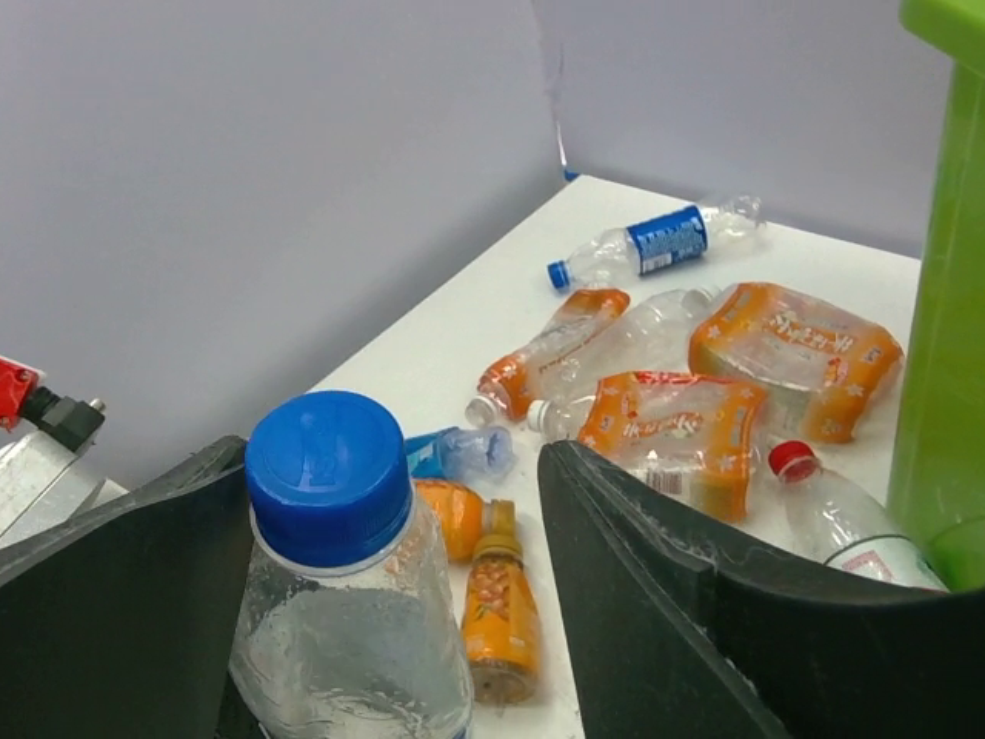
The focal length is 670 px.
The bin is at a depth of 33.7 centimeters.
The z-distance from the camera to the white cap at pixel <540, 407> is 61.0 centimeters.
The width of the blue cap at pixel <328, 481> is 2.7 centimeters.
